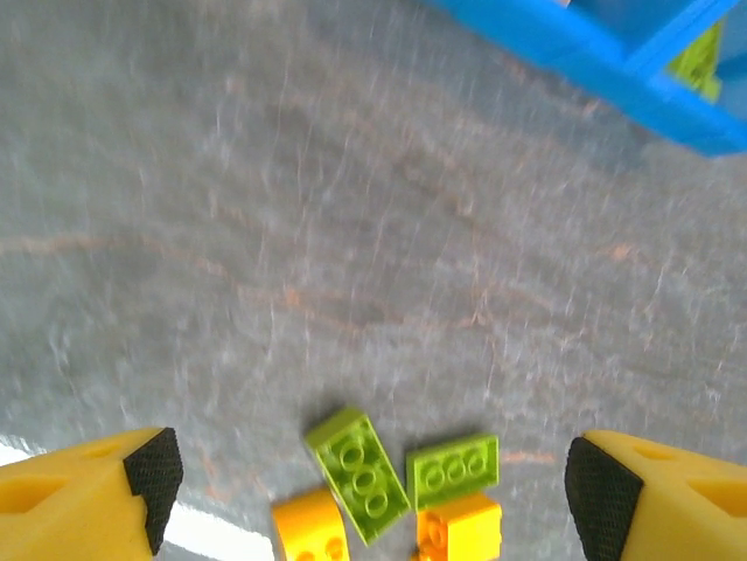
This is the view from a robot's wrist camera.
### How far is the green brick @ column 346, row 447 displaced sideways from the gripper fingers? Give it in mm. Count right as positive.
-14

### Point the gripper at the blue bin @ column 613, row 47: going by the camera picture, up or down?
up

### The gripper must shift which way to line up with the blue bin, left or right?
right

### What's the approach distance from the fingertips to the blue bin? Give it in mm.
223

